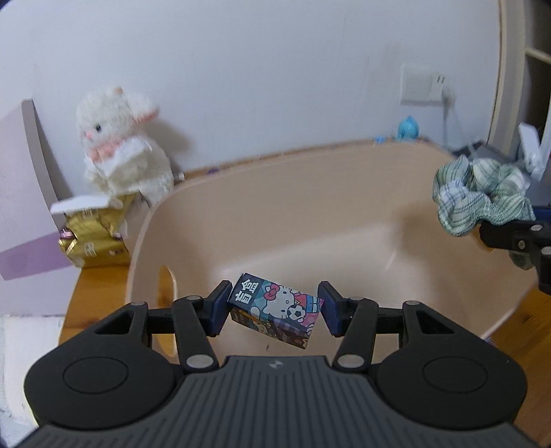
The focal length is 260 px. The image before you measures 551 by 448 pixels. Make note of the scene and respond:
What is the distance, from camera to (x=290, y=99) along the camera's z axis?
0.437 metres

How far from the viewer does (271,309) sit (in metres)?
0.121

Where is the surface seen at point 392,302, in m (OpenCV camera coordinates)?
(0.115, 0.076, 0.229)

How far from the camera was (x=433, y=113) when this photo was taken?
0.493 meters

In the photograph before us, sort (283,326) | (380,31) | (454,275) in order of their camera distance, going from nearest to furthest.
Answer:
(283,326) < (454,275) < (380,31)

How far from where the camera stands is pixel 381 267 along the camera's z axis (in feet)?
0.857

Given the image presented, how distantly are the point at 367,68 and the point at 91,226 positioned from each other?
0.549 metres

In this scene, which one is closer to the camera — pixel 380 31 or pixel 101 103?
pixel 101 103

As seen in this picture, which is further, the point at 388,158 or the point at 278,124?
the point at 278,124

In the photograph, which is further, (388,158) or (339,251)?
(339,251)

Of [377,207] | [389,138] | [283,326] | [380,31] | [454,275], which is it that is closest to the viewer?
[283,326]

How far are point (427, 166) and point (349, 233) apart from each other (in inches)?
4.71

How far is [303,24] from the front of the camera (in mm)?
346

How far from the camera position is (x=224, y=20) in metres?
0.321

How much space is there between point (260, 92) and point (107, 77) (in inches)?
11.32

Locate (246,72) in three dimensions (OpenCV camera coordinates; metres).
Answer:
(-0.051, -0.266, 0.391)

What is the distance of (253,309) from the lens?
4.78 inches

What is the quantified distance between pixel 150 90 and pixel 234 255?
33.7cm

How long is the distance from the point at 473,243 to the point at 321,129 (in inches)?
14.57

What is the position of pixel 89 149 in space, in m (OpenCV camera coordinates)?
(-0.290, -0.118, 0.310)

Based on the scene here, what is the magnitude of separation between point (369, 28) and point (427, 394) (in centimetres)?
53.9

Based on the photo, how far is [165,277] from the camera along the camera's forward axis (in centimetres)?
20.9

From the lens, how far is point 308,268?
0.883ft
